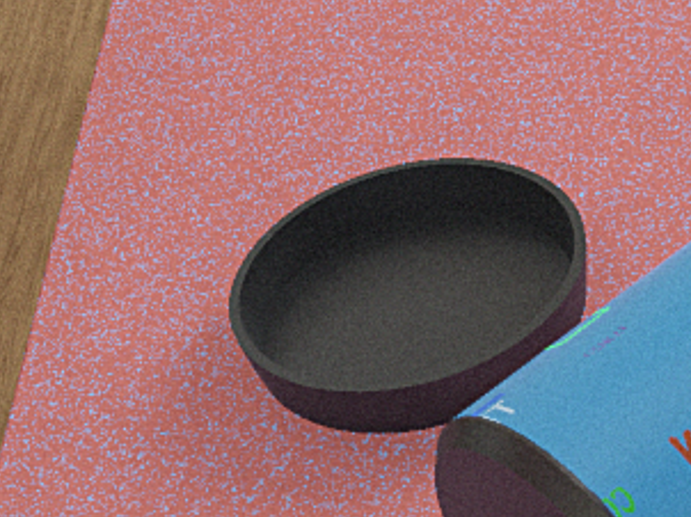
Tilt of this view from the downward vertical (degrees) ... 55 degrees
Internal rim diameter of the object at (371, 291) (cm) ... 9.4 cm
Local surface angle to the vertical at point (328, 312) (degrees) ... 90 degrees
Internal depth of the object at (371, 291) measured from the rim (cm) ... 1.6 cm
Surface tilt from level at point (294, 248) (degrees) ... 81 degrees
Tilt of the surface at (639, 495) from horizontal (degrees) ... 32 degrees
